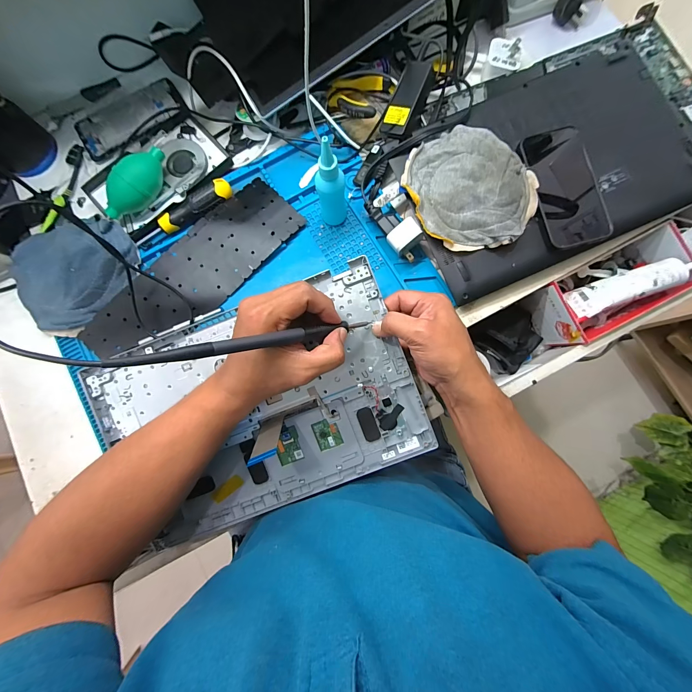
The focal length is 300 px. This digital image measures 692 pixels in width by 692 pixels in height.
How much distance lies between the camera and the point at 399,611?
0.203m

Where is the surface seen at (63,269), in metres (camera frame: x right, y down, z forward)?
(-0.361, -0.098, 0.387)

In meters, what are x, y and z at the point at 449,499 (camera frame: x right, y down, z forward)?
(0.138, 0.206, 0.405)

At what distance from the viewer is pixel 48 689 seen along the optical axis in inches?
7.60

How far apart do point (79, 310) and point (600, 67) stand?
756 millimetres

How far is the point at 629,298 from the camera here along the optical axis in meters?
0.391

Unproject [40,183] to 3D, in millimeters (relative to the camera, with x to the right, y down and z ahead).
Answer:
(-441, -234, 436)

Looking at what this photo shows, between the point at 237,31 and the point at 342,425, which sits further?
the point at 237,31

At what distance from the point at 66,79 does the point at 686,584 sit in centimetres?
149.7

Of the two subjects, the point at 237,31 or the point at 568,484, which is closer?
the point at 568,484

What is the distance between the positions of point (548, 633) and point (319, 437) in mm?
243

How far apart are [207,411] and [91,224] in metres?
0.320

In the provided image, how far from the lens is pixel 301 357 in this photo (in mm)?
272

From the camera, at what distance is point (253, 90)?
0.380 metres

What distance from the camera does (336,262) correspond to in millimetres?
409

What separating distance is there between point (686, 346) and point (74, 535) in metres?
1.382

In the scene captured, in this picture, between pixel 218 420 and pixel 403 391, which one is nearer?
pixel 218 420

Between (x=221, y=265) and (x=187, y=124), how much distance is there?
0.717 feet

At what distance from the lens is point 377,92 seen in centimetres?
42.8

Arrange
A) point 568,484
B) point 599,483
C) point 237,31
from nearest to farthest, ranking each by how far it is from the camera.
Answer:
point 568,484
point 237,31
point 599,483

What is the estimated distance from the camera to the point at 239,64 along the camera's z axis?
0.376 metres

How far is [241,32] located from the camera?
40.8cm

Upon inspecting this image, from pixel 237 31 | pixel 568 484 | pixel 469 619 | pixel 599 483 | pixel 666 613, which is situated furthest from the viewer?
pixel 599 483
